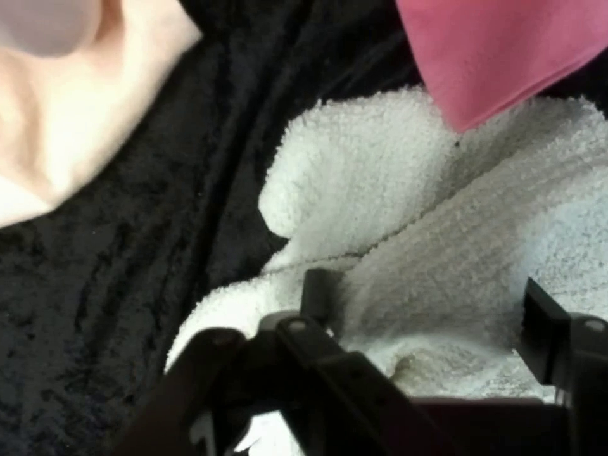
Q: I wonder if the crumpled white cloth at <429, 209> is further away from the camera than the spot at <73, 318>.
A: no
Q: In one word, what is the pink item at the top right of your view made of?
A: Fabric
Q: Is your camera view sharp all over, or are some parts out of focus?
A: Some parts are out of focus, such as the blurry item in the upper left corner.
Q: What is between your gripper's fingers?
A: A white, fuzzy cloth
